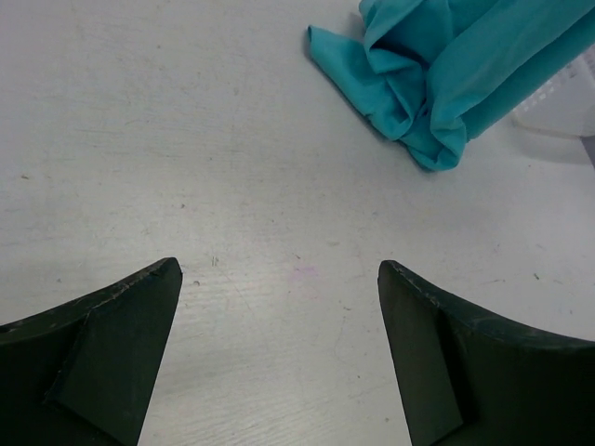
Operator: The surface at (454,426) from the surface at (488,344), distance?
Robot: 3 centimetres.
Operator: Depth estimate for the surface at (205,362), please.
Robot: 23 centimetres.
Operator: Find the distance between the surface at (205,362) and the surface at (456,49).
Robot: 34 centimetres.
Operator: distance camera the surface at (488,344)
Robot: 7 centimetres.
